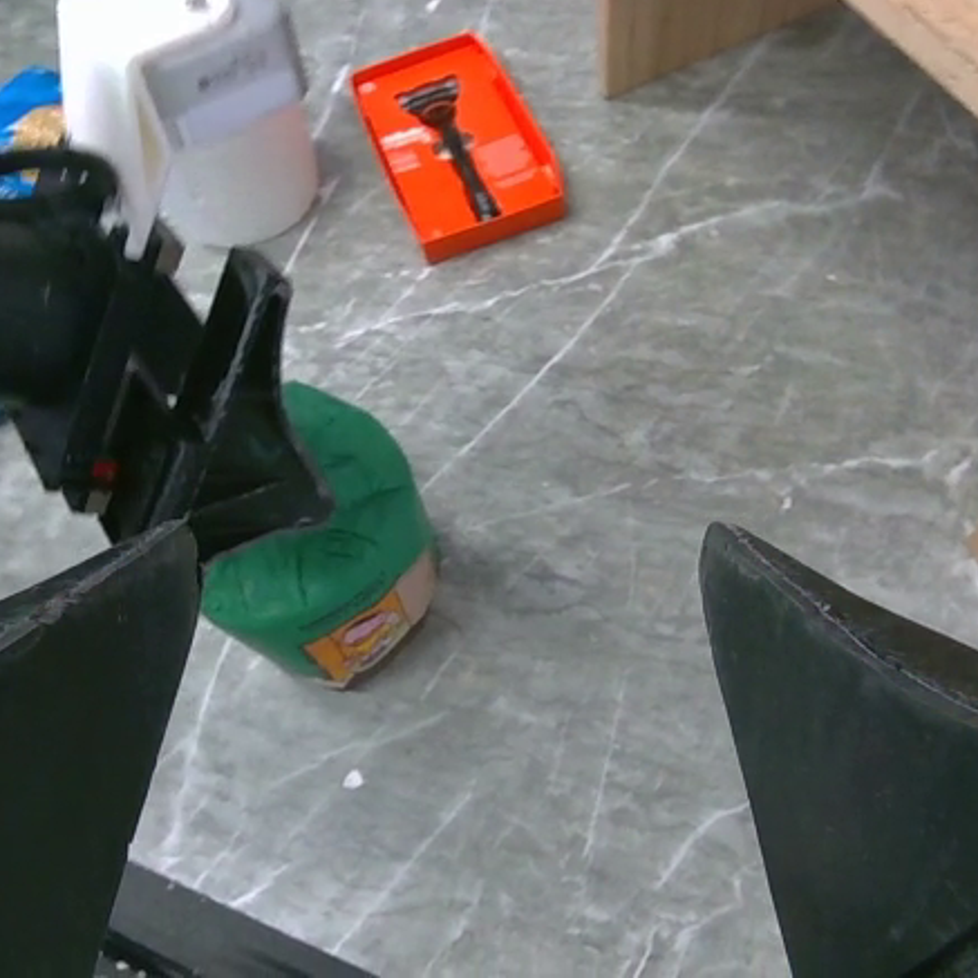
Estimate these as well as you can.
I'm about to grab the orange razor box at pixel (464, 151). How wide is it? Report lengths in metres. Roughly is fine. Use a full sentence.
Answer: The orange razor box at pixel (464, 151) is approximately 0.10 m in width.
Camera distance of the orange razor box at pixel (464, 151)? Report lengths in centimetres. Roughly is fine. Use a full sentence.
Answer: The orange razor box at pixel (464, 151) has a depth from the camera of 59 cm.
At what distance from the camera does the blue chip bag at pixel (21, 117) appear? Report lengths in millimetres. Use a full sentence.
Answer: Seen from the camera, the blue chip bag at pixel (21, 117) lies at a depth of 607 mm.
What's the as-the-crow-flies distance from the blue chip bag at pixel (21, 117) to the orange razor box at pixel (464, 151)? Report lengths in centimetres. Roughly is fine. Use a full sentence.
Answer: Taking depth into account, the blue chip bag at pixel (21, 117) and the orange razor box at pixel (464, 151) are 31 cm apart.
